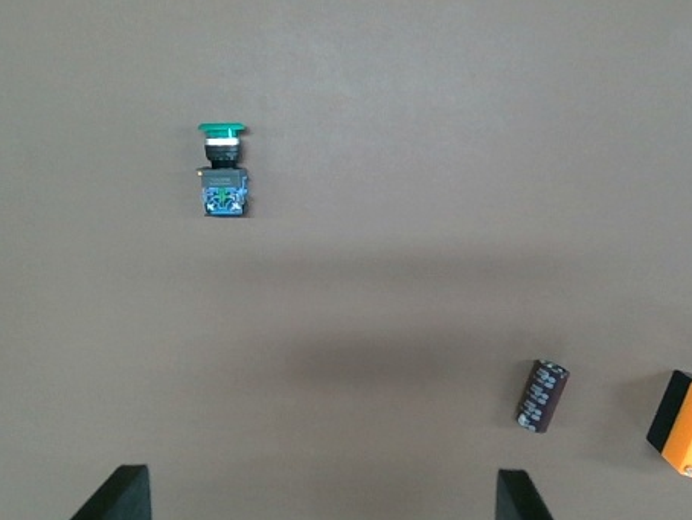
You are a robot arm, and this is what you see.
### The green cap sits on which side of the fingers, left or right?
left

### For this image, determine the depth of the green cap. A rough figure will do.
489 millimetres

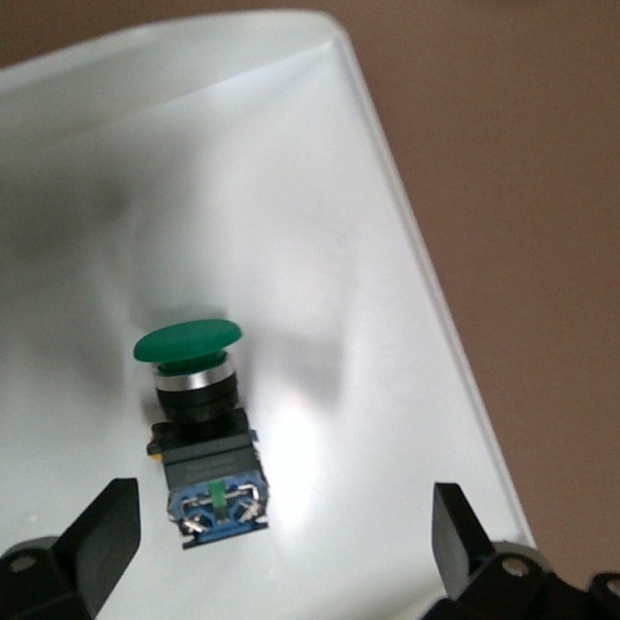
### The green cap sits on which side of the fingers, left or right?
left

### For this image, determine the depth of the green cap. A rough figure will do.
209 millimetres

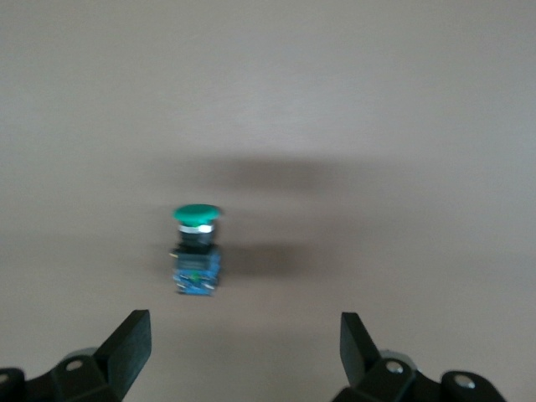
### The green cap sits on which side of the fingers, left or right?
left

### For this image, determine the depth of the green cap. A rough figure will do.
277 millimetres

